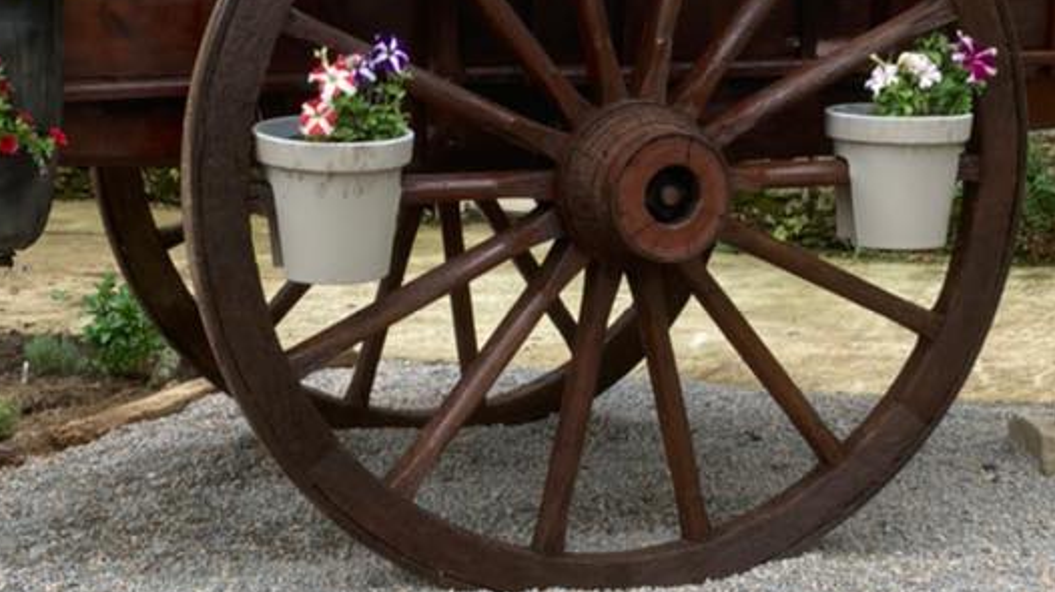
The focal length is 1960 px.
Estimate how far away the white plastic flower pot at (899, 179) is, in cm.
393.2
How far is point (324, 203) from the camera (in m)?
3.541
